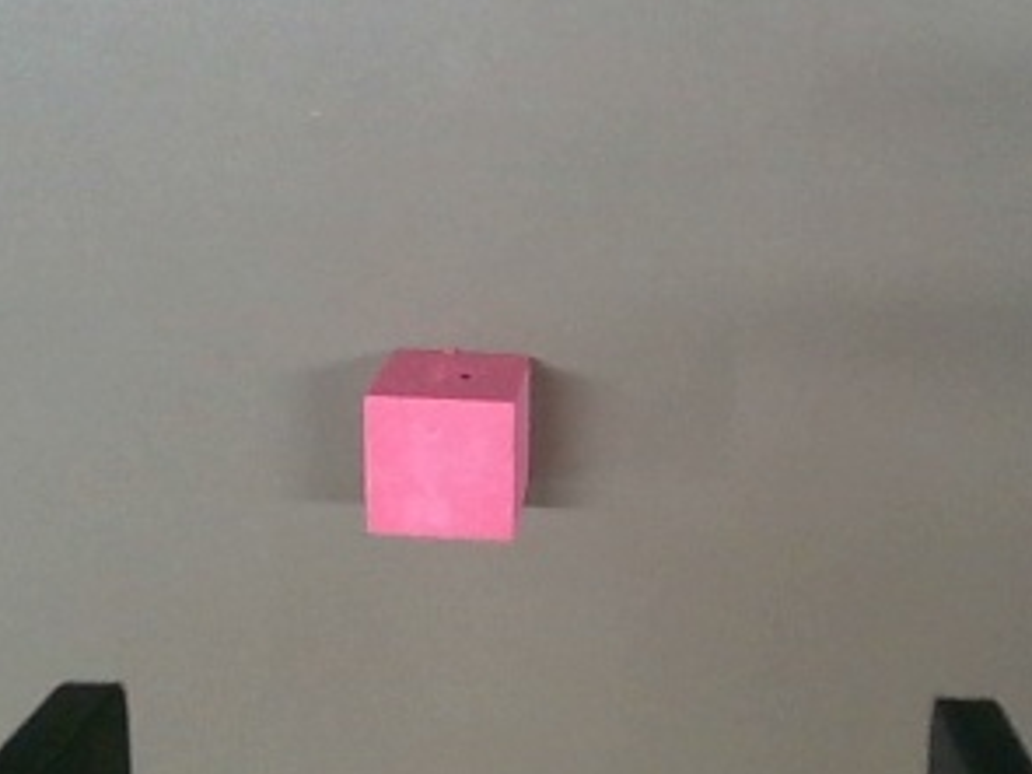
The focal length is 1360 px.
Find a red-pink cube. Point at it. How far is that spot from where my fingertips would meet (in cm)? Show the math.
Where the fingertips would meet: at (531, 773), depth ≈ 16.4 cm
Red-pink cube: at (446, 411), depth ≈ 53.2 cm
Forward = object depth − fingertip depth = 53.2 − 16.4 = 36.8 cm
Right of the fingertips ≈ -5.6 cm
Down from the fingertips ≈ -0.3 cm
Straight-line distance = √(forward² + right² + down²) = √(36.8² + (-5.6)² + (-0.3)²) = 37.2 cm
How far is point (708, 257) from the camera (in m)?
0.57
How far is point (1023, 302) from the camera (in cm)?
57.3
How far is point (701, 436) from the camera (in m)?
0.59
